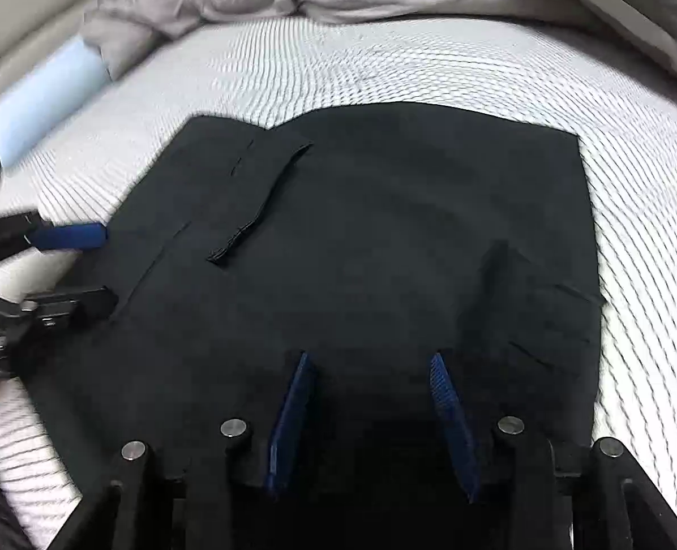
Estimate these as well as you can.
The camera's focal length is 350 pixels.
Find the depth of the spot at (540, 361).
13.1 cm

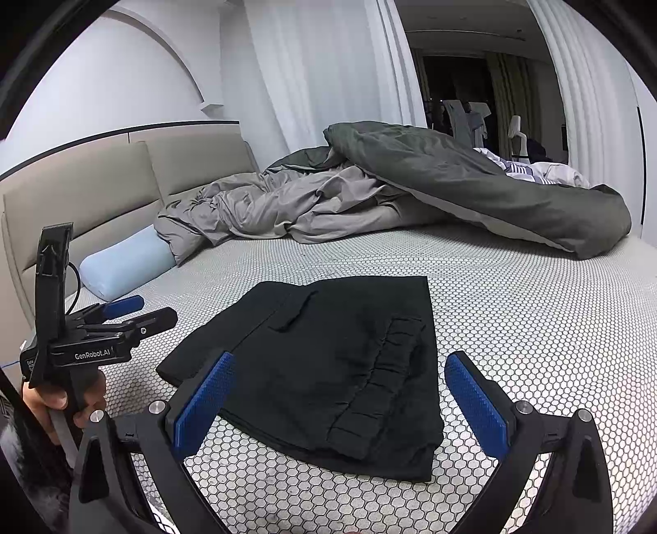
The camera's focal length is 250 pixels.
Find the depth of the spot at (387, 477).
13.2 cm

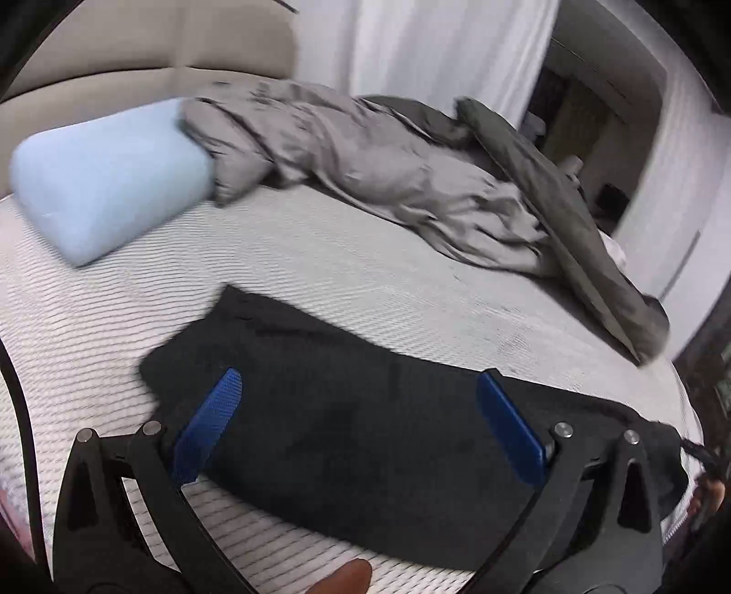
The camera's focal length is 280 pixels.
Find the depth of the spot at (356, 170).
63.1 cm

